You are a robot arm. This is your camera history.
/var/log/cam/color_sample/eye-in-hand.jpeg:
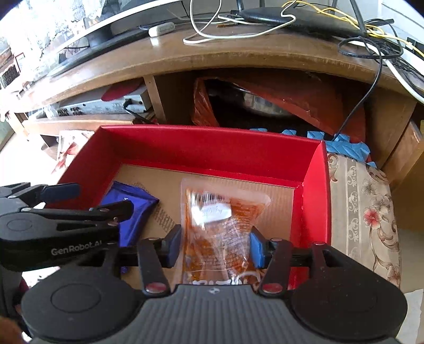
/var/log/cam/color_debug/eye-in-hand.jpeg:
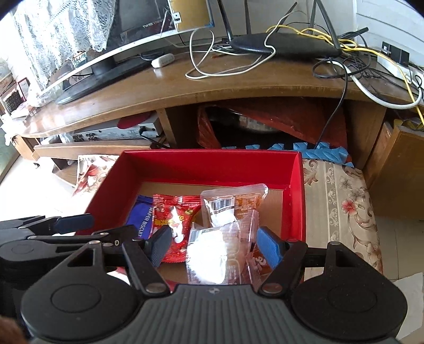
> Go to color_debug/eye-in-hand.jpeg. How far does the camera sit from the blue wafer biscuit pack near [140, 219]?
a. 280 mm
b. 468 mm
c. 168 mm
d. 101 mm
a.
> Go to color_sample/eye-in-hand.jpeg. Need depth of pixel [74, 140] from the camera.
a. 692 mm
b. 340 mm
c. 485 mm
b.
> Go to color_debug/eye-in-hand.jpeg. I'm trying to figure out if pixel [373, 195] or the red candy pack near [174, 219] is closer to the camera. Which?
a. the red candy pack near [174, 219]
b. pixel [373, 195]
a.
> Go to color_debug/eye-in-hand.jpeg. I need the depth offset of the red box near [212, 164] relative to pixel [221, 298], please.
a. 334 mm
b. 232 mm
b.
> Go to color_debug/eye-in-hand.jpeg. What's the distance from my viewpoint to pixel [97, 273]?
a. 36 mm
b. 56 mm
b.
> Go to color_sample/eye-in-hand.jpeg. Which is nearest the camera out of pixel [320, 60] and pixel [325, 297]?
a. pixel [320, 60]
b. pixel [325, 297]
b.
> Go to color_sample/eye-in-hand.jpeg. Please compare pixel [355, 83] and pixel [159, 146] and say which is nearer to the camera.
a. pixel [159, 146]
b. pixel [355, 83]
a.
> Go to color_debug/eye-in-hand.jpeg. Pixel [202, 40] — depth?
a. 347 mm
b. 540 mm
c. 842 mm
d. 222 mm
b.
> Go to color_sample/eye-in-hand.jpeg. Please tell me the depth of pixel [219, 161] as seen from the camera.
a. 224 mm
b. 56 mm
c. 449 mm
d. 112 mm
a.
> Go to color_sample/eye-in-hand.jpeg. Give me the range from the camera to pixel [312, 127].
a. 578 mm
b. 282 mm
b.
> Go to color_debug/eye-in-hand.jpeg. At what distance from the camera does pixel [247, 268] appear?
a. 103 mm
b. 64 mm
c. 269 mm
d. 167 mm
d.
